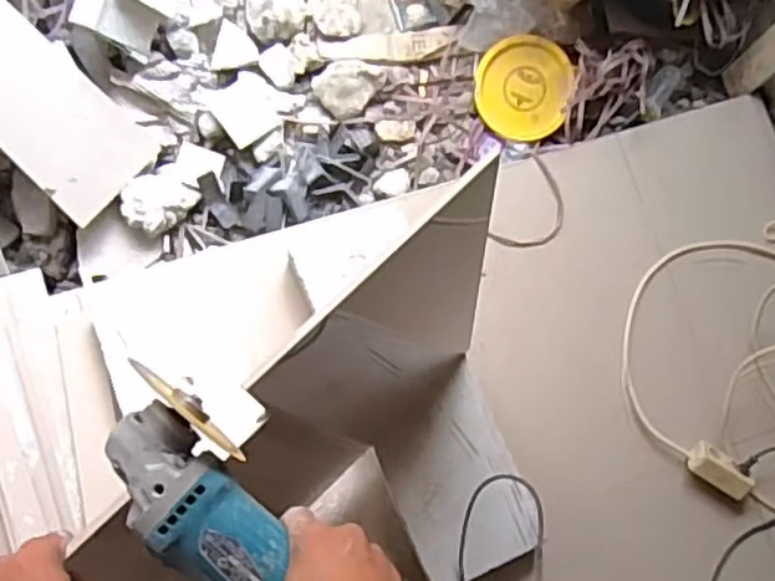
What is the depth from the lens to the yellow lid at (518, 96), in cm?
142.5
